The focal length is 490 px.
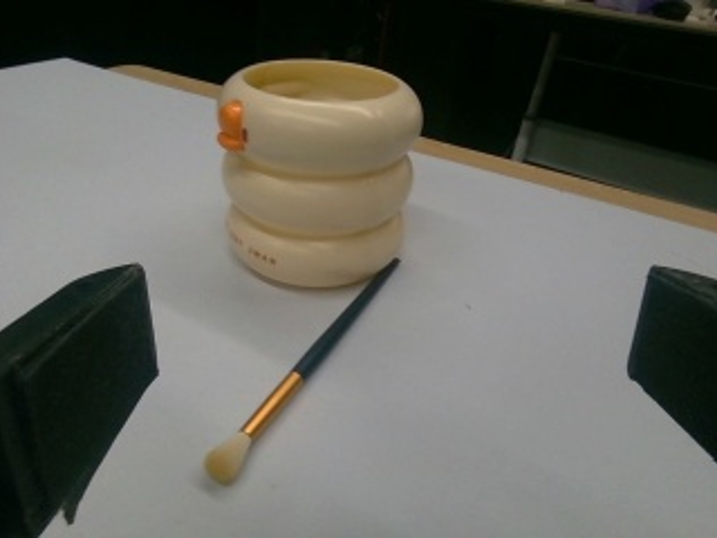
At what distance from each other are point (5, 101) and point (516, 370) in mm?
509

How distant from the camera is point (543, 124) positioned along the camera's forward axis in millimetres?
1582

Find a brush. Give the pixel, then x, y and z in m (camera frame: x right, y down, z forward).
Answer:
(310, 366), at (-0.021, 0.042, 0.209)

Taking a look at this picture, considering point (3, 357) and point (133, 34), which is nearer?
point (3, 357)

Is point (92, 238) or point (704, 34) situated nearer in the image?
point (92, 238)

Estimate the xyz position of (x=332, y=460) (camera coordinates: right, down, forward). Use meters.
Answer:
(-0.010, 0.071, 0.180)

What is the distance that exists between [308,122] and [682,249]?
276 millimetres

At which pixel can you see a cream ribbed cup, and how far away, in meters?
(319, 169), 0.216 meters

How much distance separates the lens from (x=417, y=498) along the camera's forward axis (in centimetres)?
17.1

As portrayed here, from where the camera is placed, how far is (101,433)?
0.07 metres

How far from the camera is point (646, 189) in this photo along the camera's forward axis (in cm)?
152.4

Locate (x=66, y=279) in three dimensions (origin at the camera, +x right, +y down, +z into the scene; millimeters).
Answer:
(-153, 5, 251)

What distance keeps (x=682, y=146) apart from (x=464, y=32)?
727mm

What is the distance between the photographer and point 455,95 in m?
1.61

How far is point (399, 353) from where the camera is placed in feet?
0.75

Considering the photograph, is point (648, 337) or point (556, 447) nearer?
point (648, 337)

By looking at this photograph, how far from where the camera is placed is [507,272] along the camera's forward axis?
11.45 inches

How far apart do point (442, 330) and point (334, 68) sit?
15.9cm

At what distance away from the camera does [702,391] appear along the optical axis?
76 mm
